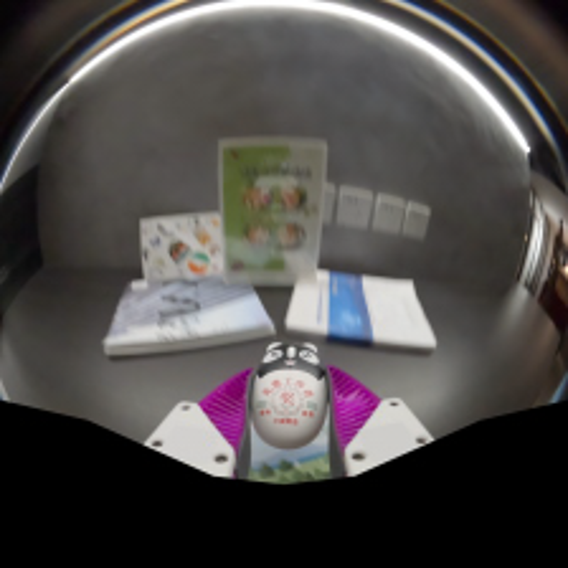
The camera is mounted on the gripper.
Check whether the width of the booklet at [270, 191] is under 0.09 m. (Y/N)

N

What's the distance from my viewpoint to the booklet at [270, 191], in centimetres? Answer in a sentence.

The z-distance from the camera to the booklet at [270, 191] is 41.7 cm.

